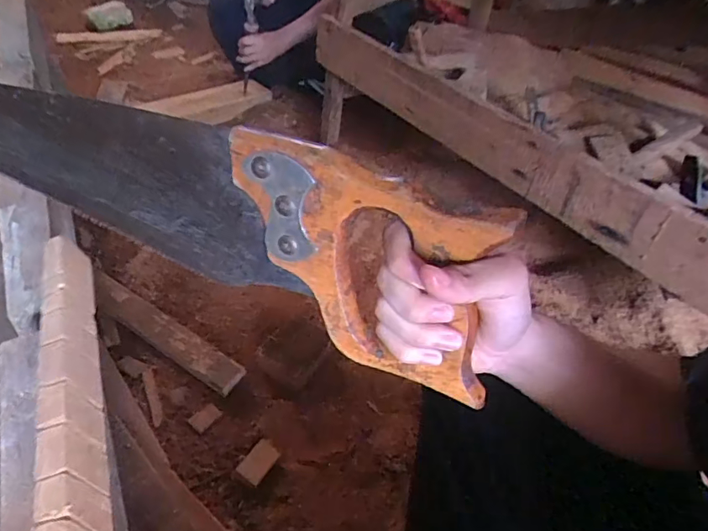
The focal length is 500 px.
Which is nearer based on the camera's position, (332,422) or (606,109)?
(332,422)

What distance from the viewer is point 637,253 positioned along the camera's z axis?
31.09 inches

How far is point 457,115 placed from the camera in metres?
1.011

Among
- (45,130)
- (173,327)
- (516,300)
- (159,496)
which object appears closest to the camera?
(516,300)

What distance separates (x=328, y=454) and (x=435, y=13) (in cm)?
172.2

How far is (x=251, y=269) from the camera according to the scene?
329 mm

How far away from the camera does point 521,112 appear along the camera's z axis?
1.216m

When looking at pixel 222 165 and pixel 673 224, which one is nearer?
pixel 222 165

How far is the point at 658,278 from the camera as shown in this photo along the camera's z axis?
2.535 ft

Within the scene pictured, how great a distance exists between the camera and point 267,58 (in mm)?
1514

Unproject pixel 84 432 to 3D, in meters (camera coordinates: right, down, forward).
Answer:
(-0.179, 0.111, 0.317)

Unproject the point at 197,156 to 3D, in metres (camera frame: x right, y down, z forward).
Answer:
(-0.100, -0.069, 0.309)

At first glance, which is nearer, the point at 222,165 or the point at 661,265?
the point at 222,165

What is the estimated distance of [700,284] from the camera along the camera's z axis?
73.1 cm

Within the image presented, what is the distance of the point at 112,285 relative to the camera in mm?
895

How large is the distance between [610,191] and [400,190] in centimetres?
62.4

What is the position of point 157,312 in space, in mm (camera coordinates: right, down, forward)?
(-364, 86, 893)

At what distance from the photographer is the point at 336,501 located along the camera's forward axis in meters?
0.732

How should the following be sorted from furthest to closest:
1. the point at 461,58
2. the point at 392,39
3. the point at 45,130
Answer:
the point at 392,39 → the point at 461,58 → the point at 45,130

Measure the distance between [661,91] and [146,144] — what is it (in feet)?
6.642

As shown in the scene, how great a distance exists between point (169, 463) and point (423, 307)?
0.610 m

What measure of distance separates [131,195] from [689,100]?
2.036 m
